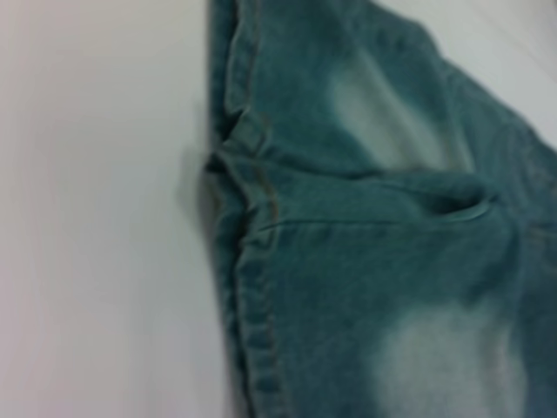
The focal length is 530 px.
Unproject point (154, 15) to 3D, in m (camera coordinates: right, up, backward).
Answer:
(-0.055, 0.092, -0.250)

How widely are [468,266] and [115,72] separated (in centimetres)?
26.1

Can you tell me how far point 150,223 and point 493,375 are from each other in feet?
0.874

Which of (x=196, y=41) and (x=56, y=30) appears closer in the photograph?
(x=56, y=30)

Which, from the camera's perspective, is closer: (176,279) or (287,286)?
(176,279)

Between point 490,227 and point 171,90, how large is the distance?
9.27 inches

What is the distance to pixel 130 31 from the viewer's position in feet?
0.775

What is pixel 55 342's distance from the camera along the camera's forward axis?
0.172m

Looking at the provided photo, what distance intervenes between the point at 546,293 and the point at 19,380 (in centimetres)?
40.5

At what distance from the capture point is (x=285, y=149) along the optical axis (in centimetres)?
26.9

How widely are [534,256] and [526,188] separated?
108 mm

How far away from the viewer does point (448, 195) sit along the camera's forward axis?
14.38 inches

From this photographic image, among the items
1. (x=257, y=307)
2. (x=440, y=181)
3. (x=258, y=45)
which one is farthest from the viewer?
(x=440, y=181)

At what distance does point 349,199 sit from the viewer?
0.274m

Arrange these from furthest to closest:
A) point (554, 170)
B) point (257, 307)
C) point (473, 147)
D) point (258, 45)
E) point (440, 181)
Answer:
1. point (554, 170)
2. point (473, 147)
3. point (440, 181)
4. point (258, 45)
5. point (257, 307)

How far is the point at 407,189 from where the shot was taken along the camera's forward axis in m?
0.330

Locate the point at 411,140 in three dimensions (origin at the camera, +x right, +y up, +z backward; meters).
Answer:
(0.096, 0.050, -0.370)

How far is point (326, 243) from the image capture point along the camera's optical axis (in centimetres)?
27.4

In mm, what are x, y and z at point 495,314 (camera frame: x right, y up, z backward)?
(153, -71, -368)

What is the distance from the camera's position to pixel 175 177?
0.227 meters

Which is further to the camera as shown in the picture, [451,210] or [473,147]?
[473,147]

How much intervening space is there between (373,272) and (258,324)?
0.095m

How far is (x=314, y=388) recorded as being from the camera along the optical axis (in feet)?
0.798
